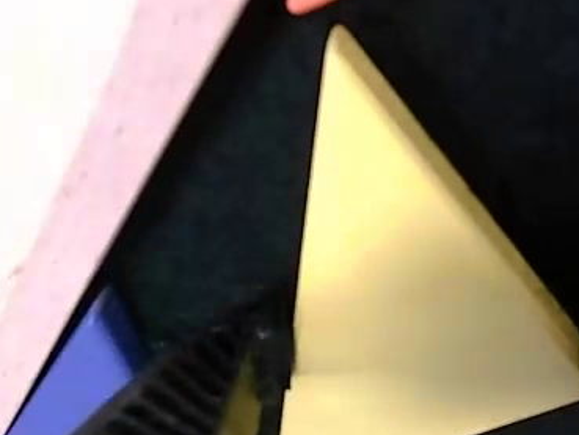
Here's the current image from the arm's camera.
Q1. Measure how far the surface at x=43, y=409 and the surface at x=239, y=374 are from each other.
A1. They're about 5.9 cm apart.

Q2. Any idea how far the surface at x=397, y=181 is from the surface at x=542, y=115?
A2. Around 2.0 cm, point to point.

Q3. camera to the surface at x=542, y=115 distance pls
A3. Looks like 9.0 cm.

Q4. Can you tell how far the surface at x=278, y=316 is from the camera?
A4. It's 11.7 cm away.

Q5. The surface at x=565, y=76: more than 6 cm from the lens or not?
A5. yep

